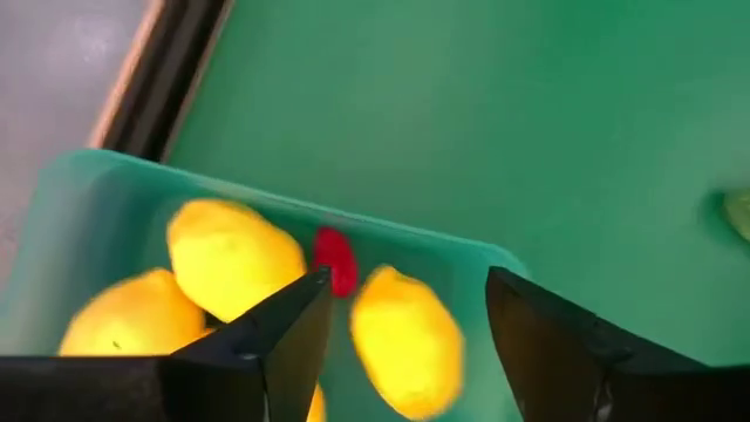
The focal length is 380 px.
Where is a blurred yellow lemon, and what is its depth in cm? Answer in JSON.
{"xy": [404, 341], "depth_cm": 16.2}
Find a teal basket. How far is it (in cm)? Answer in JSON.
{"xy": [118, 176], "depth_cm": 15.9}
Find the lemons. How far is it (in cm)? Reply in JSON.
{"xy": [229, 251], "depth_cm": 15.1}
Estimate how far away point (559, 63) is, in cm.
22.6
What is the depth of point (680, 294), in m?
0.227
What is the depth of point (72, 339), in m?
0.149
